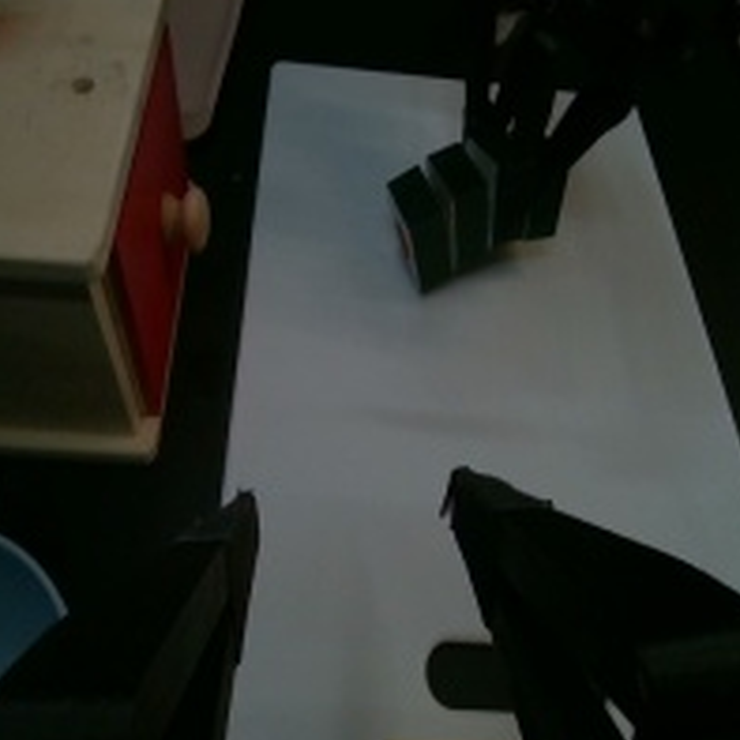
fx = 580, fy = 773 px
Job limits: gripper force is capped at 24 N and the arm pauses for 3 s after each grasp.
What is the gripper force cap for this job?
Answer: The gripper force is capped at 24 N.
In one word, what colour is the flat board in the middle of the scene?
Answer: White
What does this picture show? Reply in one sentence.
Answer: A dim view past dark gripper jaws shows a white board with a dark, banded object held by another black gripper, beside a wooden box with a red front and a round knob.
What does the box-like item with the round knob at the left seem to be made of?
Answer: It seems to be made of light-coloured wood.
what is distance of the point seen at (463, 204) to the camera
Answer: ~306 mm.
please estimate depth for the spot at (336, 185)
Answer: ~365 mm.
